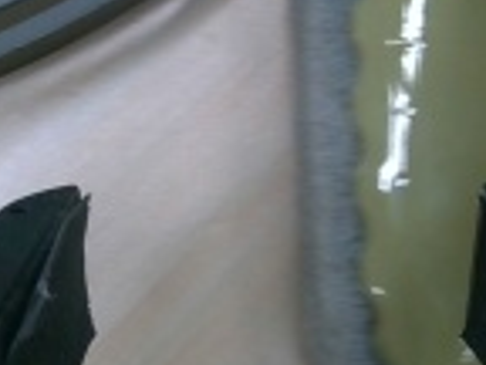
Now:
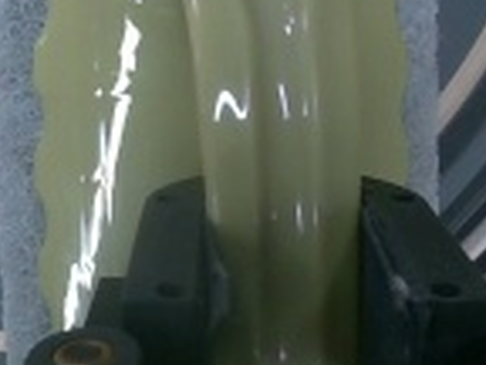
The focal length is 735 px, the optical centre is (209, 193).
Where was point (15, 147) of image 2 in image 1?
moved
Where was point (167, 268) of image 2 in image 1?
on the gripper
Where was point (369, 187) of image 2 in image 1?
on the gripper
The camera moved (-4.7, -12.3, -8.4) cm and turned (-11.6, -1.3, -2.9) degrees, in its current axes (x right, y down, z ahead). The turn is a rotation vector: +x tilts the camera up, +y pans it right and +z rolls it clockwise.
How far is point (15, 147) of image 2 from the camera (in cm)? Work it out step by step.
Match in image 1: it moved, so can't triangulate
Estimated depth ~ 12.5 cm
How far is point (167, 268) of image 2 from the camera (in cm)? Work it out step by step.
Match in image 1: it moves with the camera, so can't triangulate
Estimated depth ~ 8.0 cm
